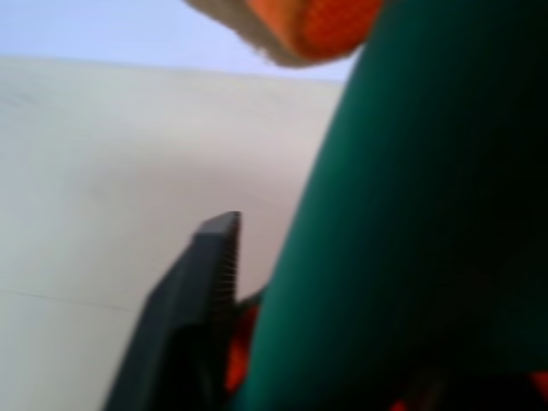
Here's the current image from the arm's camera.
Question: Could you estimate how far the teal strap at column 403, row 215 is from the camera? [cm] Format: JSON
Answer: {"estimate_cm": 5.8}

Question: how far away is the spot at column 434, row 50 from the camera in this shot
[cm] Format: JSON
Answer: {"estimate_cm": 5.3}

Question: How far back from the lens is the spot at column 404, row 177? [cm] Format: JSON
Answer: {"estimate_cm": 5.7}

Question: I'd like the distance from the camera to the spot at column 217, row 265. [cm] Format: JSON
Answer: {"estimate_cm": 7.0}

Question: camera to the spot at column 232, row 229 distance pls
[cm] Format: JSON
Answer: {"estimate_cm": 8.8}

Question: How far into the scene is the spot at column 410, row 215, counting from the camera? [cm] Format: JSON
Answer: {"estimate_cm": 5.8}

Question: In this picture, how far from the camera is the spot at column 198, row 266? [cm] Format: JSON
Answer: {"estimate_cm": 7.0}

